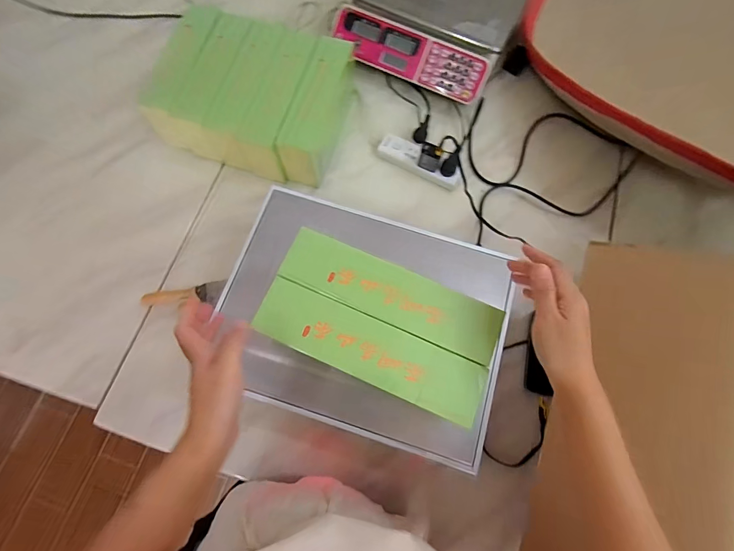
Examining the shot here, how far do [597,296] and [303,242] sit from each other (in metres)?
0.400

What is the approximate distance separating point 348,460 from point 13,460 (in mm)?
1376

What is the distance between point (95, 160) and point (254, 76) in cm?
39.3

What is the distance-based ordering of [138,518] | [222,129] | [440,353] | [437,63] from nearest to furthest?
1. [138,518]
2. [440,353]
3. [222,129]
4. [437,63]

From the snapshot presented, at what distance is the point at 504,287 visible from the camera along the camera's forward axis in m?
0.550

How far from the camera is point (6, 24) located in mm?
815

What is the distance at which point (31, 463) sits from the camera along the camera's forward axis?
1.238m

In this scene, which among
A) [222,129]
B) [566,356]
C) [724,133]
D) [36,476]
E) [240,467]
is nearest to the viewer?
[566,356]

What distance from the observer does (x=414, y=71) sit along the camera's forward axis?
0.778 metres

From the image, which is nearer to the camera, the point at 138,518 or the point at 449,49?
the point at 138,518

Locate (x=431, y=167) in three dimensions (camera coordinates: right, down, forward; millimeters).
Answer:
(130, -218, 739)

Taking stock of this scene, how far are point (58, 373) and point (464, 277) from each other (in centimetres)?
73.9

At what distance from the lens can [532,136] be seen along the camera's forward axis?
2.645ft

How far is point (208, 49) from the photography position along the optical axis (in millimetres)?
712

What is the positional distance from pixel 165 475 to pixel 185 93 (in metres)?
0.660

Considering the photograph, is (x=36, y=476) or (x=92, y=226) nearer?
(x=92, y=226)

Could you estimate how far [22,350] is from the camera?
0.664m

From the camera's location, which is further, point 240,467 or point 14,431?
point 14,431

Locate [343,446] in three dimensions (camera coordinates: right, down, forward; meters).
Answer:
(-0.038, 0.280, 0.597)

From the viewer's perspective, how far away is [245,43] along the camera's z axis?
71.5 centimetres

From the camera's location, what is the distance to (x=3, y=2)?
2.666 ft

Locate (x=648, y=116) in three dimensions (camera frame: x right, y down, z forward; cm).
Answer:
(87.4, -49.3, 113.7)

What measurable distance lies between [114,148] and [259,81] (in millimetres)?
363
